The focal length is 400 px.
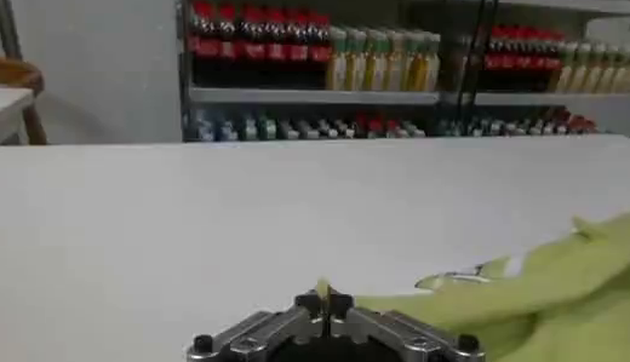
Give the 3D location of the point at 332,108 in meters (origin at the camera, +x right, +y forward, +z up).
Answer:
(0.068, 1.614, 0.287)

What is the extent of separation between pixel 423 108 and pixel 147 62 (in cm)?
115.9

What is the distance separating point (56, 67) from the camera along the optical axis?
159.8 cm

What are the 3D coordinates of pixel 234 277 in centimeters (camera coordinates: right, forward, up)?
(-6.3, 30.5, -7.5)

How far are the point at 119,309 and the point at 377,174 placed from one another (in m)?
0.35

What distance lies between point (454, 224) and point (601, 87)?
1.79 meters

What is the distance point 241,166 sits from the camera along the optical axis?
0.52m

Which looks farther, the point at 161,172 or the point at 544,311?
the point at 161,172

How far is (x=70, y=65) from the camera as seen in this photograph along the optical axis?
1.61 m

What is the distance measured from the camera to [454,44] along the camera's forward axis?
56.53 inches

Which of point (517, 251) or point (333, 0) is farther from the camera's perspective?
point (333, 0)

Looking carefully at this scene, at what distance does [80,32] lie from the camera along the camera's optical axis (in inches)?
62.01

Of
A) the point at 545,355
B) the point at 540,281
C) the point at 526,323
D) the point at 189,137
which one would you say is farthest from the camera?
the point at 189,137

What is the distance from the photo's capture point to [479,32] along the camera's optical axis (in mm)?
1357

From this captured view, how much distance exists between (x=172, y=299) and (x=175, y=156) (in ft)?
0.96

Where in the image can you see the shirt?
(589, 303)

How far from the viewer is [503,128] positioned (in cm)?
170.4

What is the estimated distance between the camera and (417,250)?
366 mm
